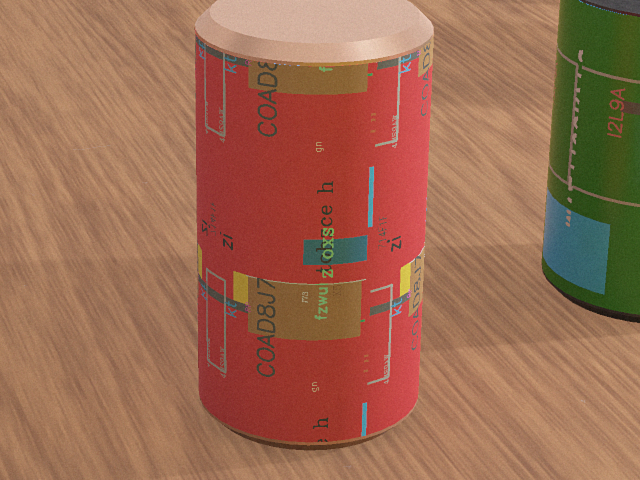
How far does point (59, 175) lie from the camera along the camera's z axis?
0.73 m

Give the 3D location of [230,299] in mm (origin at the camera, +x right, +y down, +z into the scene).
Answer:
(-25, 17, 521)

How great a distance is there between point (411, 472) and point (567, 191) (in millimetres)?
133

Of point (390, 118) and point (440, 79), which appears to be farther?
point (440, 79)

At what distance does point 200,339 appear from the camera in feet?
1.78

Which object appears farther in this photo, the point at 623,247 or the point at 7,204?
the point at 7,204

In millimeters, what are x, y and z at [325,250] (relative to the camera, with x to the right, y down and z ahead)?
(1, 3, 506)

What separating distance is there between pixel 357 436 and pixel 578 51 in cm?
15.0

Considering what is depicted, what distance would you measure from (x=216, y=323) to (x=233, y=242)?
2.9cm

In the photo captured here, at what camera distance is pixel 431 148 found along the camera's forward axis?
2.502ft

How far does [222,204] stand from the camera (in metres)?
0.51

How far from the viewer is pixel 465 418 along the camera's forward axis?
0.55 metres

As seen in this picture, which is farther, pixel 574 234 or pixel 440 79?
pixel 440 79

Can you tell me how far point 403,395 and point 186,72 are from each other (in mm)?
341

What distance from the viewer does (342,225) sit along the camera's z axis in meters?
0.50

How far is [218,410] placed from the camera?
53.9 cm

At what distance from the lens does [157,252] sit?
2.171ft
